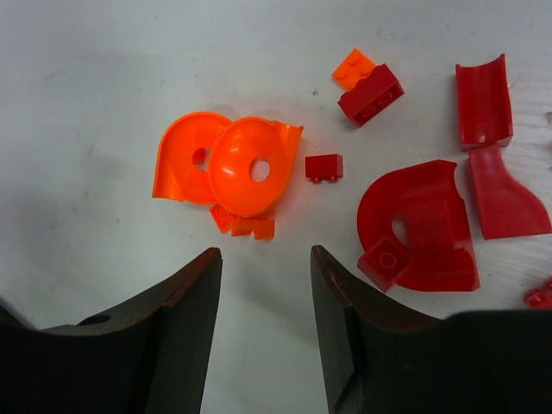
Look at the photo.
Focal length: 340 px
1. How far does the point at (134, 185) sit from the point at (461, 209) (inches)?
About 7.7 in.
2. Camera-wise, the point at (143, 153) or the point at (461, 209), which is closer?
The point at (461, 209).
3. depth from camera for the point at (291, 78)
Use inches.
About 6.7 in.
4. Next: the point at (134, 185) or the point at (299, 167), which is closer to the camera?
The point at (299, 167).
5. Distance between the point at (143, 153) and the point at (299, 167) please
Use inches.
About 4.6 in.
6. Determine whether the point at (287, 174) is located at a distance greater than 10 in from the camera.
No.
